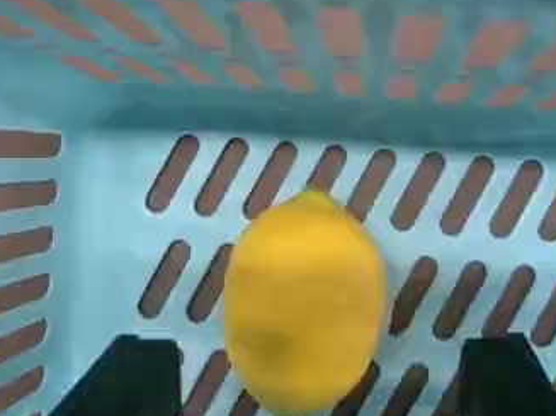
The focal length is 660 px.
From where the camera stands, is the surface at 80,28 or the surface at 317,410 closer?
The surface at 80,28 is closest.

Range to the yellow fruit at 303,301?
The camera is 24.0 centimetres from the yellow fruit at 303,301.

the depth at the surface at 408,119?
About 28.3 centimetres.

